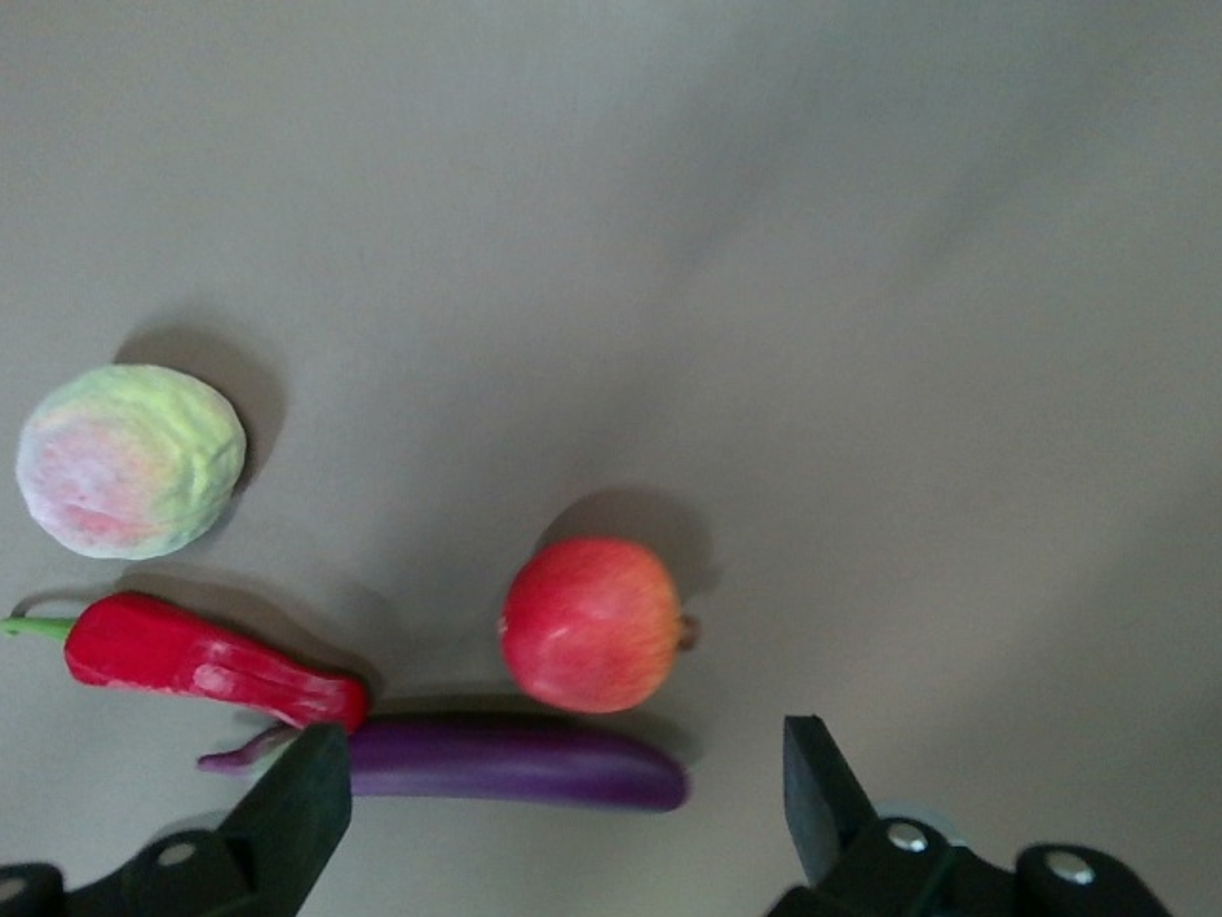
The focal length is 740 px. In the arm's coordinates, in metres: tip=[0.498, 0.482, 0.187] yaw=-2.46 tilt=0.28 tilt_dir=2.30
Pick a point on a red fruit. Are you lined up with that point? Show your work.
Red fruit: pixel (596, 629)
Spot straight below the gripper: (581, 433)
Offset right in the picture ≈ 0.005 m
Offset up in the picture ≈ -0.062 m
Picture right, in the arm's axes = (cos(yaw), sin(yaw)) = (cos(-2.46), sin(-2.46)) = (-0.777, -0.630)
Picture up, in the arm's axes = (-sin(yaw), cos(yaw)) = (0.630, -0.777)
Move = offset right × picture right + offset up × picture up = 0.005 × (-0.777, -0.630) + (-0.062) × (0.630, -0.777) = (-0.043, 0.045) m
Target = tip + move = (0.498, 0.482) + (-0.043, 0.045) = (0.455, 0.527) m
Length of the move = √((-0.043)² + 0.045²) = 0.062 m
Lined up (within 0.02 m)? 0.062 ≥ 0.02, so no
